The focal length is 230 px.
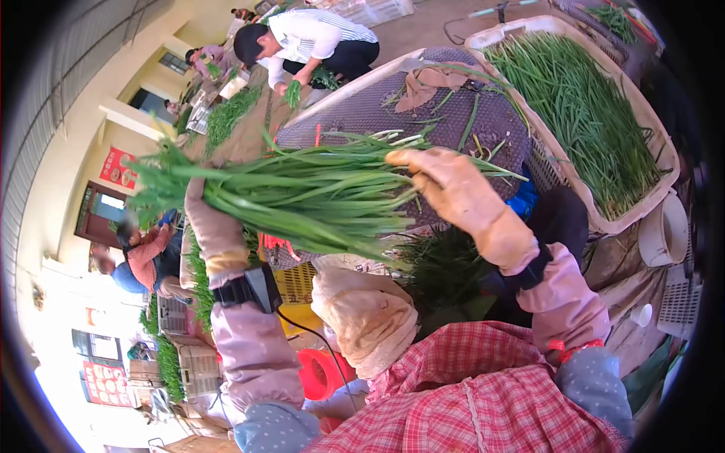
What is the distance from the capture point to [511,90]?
39.1cm

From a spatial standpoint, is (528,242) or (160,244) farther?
(160,244)

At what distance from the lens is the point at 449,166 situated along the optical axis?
239 millimetres

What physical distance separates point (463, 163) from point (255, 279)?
29.0 centimetres

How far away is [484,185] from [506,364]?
259mm

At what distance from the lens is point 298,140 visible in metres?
0.708

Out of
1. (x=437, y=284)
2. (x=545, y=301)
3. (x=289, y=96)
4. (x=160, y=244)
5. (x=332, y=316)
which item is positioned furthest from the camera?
(x=160, y=244)

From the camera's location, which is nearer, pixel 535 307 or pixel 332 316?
pixel 535 307

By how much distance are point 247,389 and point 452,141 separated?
55.4cm

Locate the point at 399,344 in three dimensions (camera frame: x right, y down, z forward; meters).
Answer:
(0.086, 0.239, 0.400)

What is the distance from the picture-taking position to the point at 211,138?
2.202 m

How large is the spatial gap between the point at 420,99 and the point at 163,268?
208.8 centimetres

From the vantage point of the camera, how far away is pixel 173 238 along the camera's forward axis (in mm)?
1515

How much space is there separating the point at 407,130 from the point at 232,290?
18.56 inches

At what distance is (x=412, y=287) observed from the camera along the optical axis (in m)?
0.761

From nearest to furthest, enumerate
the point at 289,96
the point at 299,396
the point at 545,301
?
the point at 545,301 < the point at 299,396 < the point at 289,96

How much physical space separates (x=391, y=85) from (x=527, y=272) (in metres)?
0.571

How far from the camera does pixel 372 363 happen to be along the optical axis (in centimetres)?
38.8

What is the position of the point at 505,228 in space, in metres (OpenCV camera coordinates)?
(0.159, 0.008, 0.208)

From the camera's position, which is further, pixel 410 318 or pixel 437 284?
pixel 437 284

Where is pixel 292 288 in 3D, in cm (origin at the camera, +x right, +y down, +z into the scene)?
(-21.9, 23.8, 77.5)

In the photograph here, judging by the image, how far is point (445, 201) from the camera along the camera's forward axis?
0.818 ft

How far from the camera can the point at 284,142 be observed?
73.8cm
